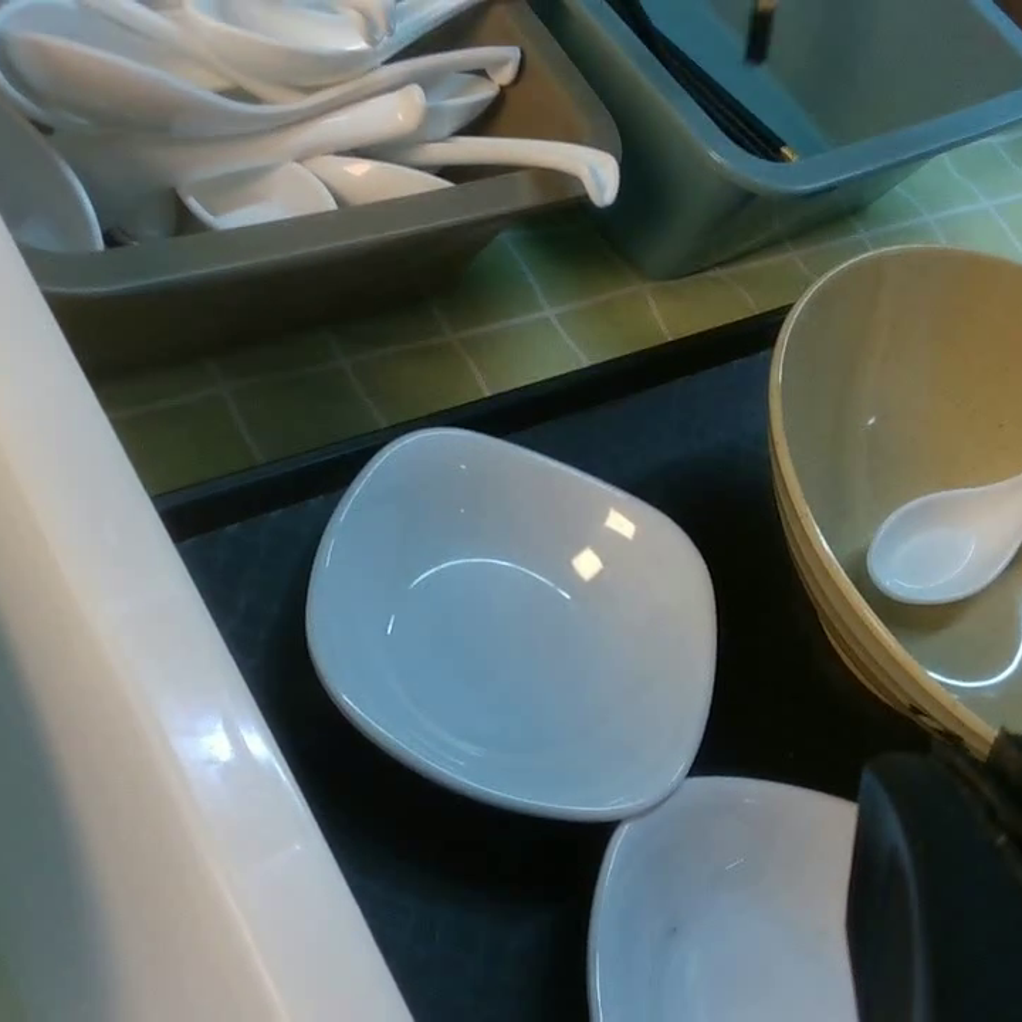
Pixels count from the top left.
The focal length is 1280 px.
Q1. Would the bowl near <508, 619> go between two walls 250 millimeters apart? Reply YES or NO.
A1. YES

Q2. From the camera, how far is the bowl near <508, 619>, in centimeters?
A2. 42.1 centimeters

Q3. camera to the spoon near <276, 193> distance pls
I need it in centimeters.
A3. 43.1 centimeters

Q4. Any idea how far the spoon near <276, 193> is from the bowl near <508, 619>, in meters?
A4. 0.163 meters

